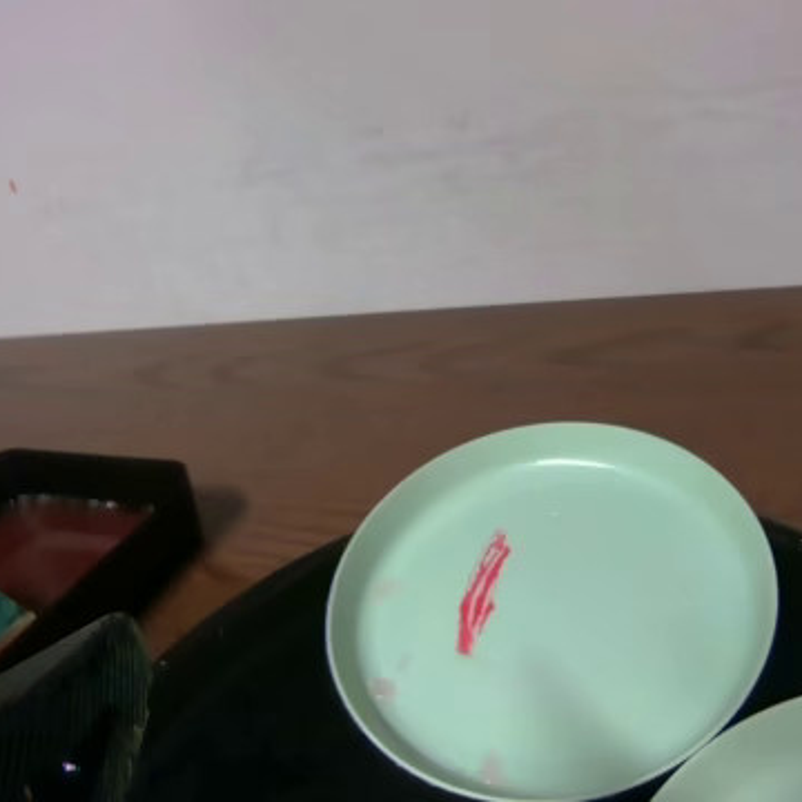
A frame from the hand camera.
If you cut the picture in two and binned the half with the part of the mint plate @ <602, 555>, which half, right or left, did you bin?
right
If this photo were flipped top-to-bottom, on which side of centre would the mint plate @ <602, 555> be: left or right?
right
